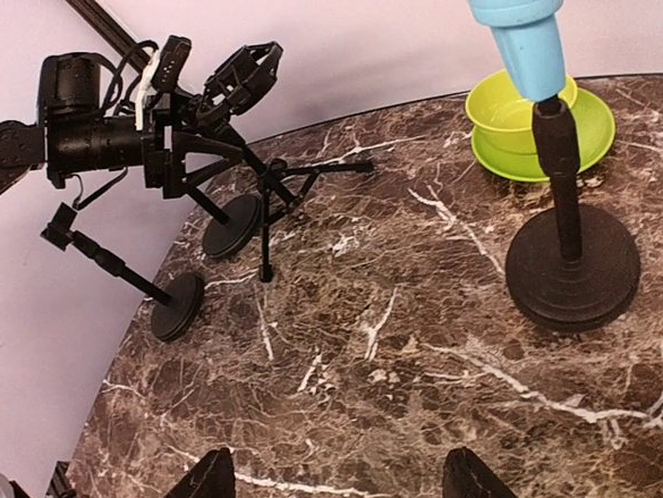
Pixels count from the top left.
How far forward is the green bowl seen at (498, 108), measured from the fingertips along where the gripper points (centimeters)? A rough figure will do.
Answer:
Around 34 cm
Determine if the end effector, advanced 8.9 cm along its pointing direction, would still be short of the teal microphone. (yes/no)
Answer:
No
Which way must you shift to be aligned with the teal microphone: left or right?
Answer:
Right
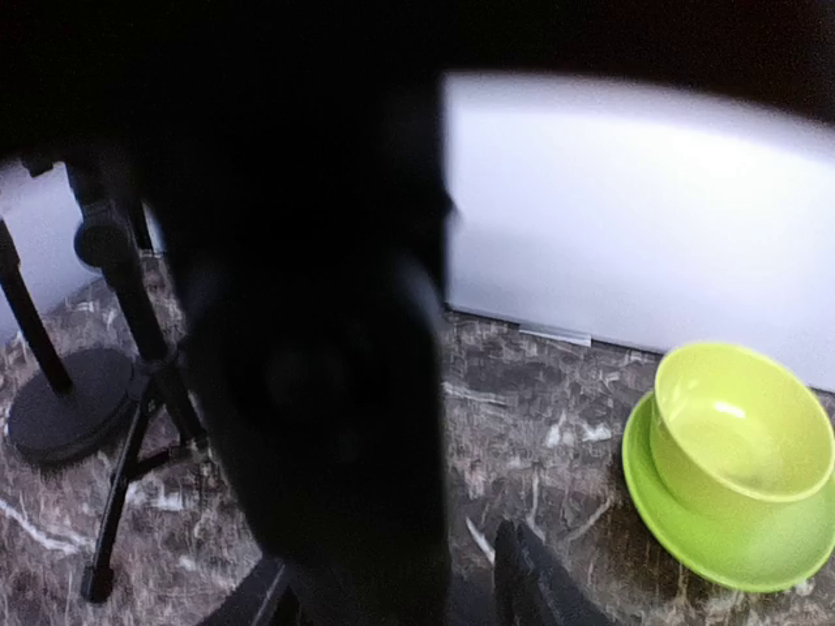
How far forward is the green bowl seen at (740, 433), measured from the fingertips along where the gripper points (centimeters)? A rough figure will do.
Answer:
Around 10 cm
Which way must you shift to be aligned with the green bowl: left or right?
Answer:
Right
